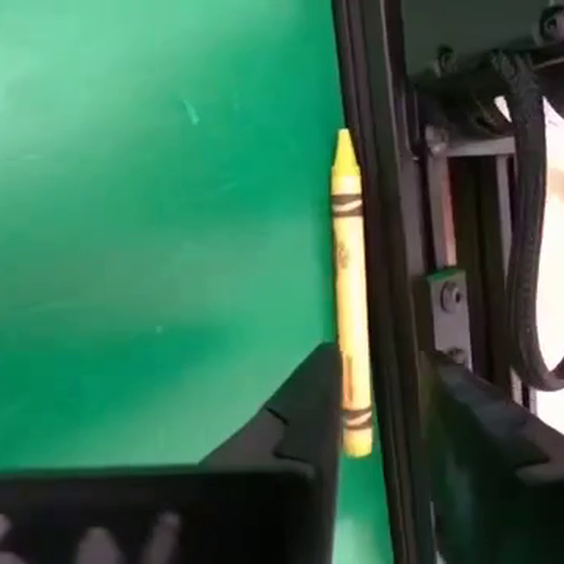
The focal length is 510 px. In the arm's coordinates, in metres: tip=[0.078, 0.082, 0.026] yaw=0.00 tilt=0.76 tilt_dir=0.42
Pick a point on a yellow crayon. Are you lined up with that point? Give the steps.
Yellow crayon: at (350, 298)
Spot straight below the gripper: (272, 342)
Gap right in the picture ≈ 0.025 m
Gap up in the picture ≈ 0.011 m
Picture right, in the arm's axes = (cos(yaw), sin(yaw)) = (cos(0.00), sin(0.00)) = (1.000, 0.000)
Picture up, in the arm's axes = (-sin(yaw), cos(yaw)) = (0.000, 1.000)
Move = gap right * picture right + gap up * picture up = 0.025 * (1.000, 0.000) + 0.011 * (0.000, 1.000) = (0.025, 0.011) m
New position = tip + move = (0.078, 0.082) + (0.025, 0.011) = (0.103, 0.093) m
Distance to move = sqrt(0.025^2 + 0.011^2) = 0.027 m
Lined up (within 0.02 m)? 0.027 >= 0.02, so no
